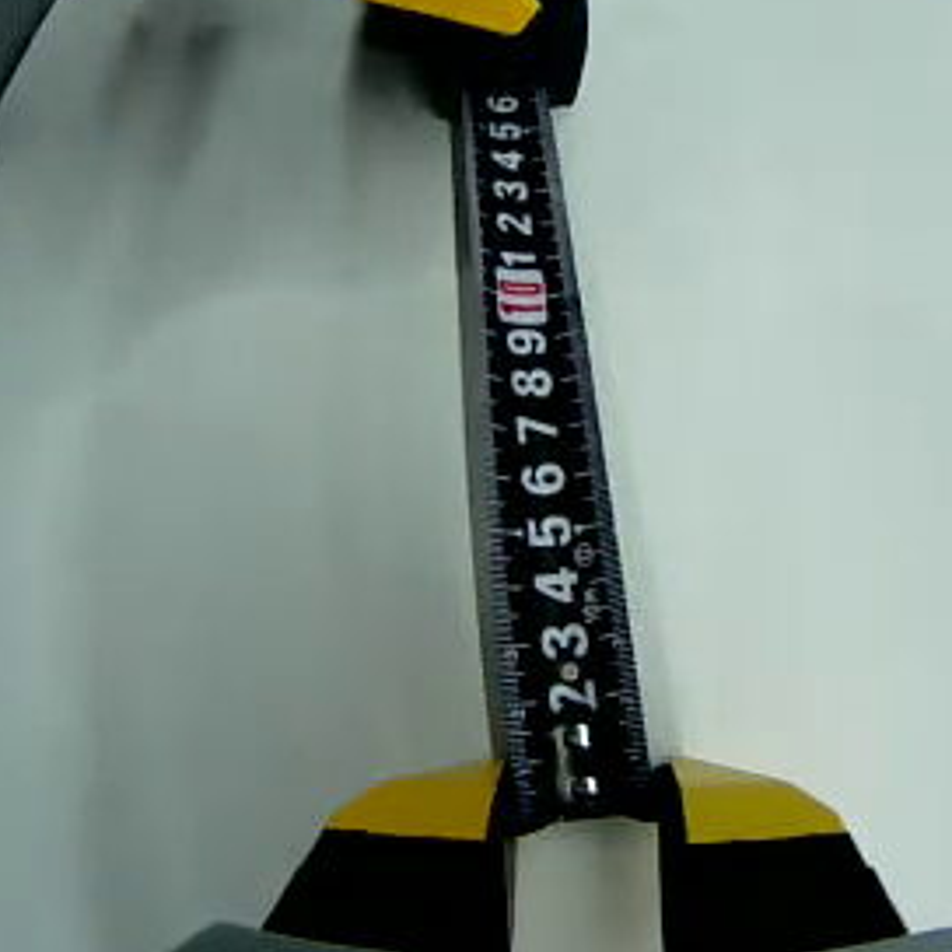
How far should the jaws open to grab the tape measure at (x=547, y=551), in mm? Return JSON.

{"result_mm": 23}

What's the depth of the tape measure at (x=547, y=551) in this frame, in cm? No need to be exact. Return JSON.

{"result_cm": 13}

